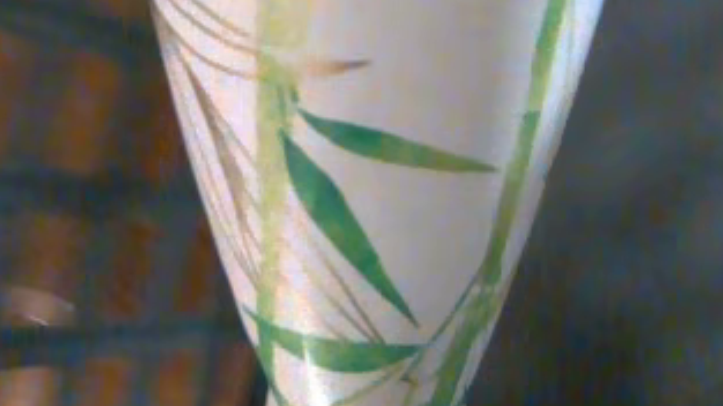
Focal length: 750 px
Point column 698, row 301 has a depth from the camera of 16.9 cm.
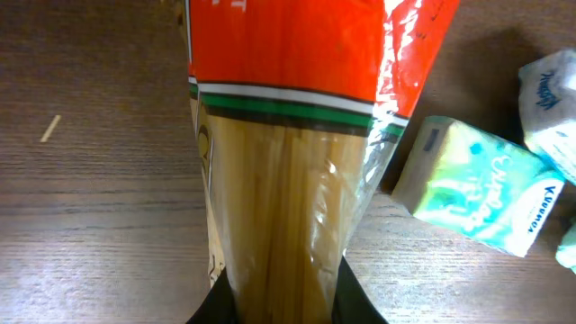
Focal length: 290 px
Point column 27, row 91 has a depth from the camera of 14.0 cm.
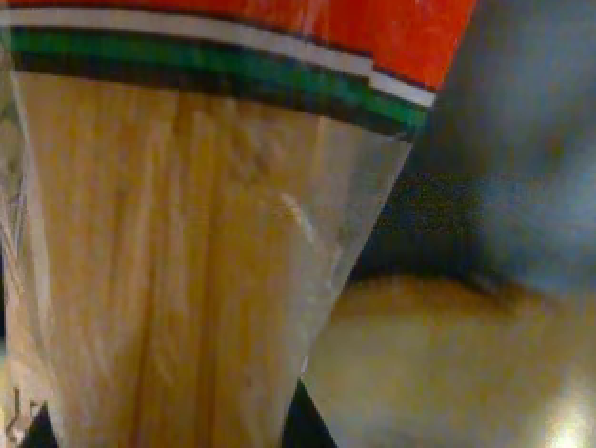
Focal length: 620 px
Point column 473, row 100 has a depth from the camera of 13.4 cm.
